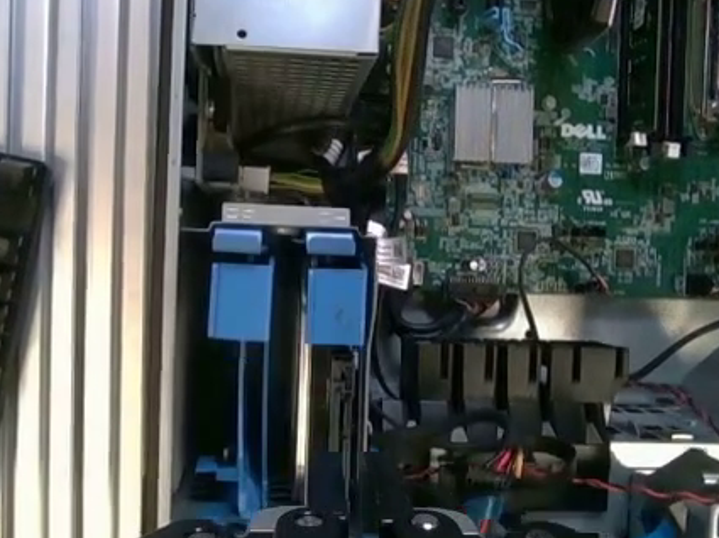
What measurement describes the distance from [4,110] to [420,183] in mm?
243

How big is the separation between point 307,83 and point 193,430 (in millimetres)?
149

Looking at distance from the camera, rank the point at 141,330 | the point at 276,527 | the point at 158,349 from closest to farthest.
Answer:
the point at 276,527 → the point at 158,349 → the point at 141,330

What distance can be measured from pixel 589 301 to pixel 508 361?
0.12m

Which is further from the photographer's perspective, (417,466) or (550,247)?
(550,247)

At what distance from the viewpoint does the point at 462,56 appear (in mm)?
380

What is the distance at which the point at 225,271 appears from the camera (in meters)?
0.23

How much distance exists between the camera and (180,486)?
0.886 feet

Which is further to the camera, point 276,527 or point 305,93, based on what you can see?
point 305,93

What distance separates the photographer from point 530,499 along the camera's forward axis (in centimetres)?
30.4

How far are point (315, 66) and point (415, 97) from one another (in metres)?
0.07

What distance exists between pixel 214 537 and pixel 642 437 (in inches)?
10.75

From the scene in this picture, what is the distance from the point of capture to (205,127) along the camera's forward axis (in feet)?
0.81

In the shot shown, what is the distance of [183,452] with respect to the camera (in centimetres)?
27.3

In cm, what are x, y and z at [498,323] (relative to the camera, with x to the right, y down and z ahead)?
(8.1, 3.2, 40.0)

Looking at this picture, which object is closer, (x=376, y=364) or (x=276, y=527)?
(x=276, y=527)

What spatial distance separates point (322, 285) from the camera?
233 millimetres

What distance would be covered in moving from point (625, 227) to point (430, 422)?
180mm

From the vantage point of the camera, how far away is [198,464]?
0.874 feet

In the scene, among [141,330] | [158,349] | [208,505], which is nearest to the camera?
[158,349]

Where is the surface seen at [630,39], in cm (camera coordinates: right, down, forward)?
(15.1, -12.9, 38.5)

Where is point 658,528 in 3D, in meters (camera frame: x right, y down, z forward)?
(0.116, 0.101, 0.266)

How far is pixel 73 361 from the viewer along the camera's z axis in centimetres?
37.6
